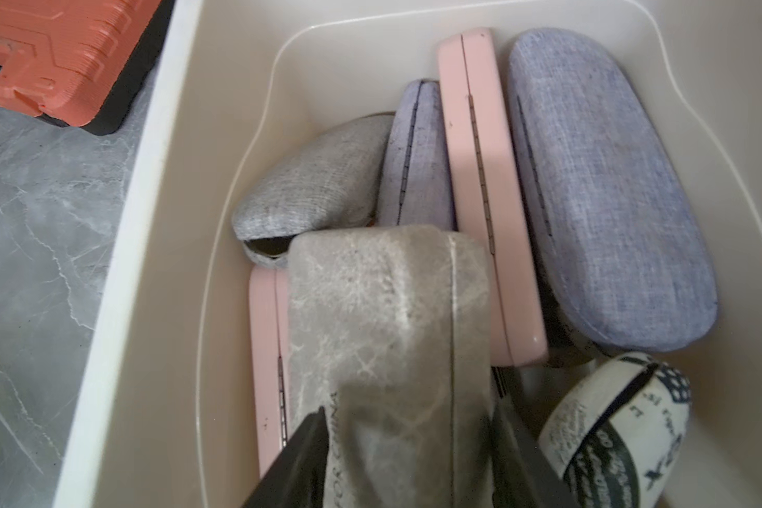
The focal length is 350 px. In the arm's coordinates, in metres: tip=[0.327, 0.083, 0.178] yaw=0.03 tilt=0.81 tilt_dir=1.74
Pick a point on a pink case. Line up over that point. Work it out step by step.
Pink case: pixel (480, 149)
Where the gripper would land: (399, 433)
Gap right in the image ≈ 0.031 m
Gap up in the image ≈ 0.106 m
Image right, in the arm's axes = (cos(yaw), sin(yaw)) = (cos(0.03), sin(0.03)) = (1.000, 0.030)
Image up, in the arm's axes = (-sin(yaw), cos(yaw)) = (-0.030, 1.000)
Move = gap right * image right + gap up * image up = 0.031 * (1.000, 0.030) + 0.106 * (-0.030, 1.000) = (0.028, 0.107) m
New position = tip + move = (0.327, 0.083) + (0.028, 0.107) = (0.355, 0.190) m
Distance to move = sqrt(0.028^2 + 0.107^2) = 0.111 m
Lined up already (within 0.02 m)? 0.111 >= 0.02, so no
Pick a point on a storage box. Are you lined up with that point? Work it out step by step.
Storage box: pixel (314, 12)
Where the gripper would land: (399, 433)
Gap right in the image ≈ -0.053 m
Gap up in the image ≈ 0.184 m
Image right, in the arm's axes = (cos(yaw), sin(yaw)) = (cos(0.03), sin(0.03)) = (1.000, 0.030)
Image up, in the arm's axes = (-sin(yaw), cos(yaw)) = (-0.030, 1.000)
Move = gap right * image right + gap up * image up = -0.053 * (1.000, 0.030) + 0.184 * (-0.030, 1.000) = (-0.059, 0.182) m
New position = tip + move = (0.327, 0.083) + (-0.059, 0.182) = (0.268, 0.265) m
Distance to move = sqrt((-0.059)^2 + 0.182^2) = 0.191 m
Lined up (within 0.02 m)? 0.191 >= 0.02, so no
